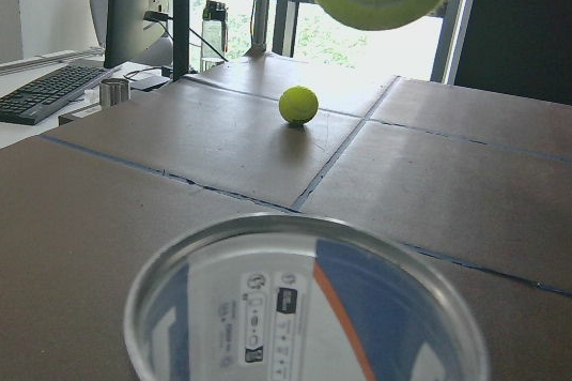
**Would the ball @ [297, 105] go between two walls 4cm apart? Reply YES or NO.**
NO

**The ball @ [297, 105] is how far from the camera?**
83.0cm

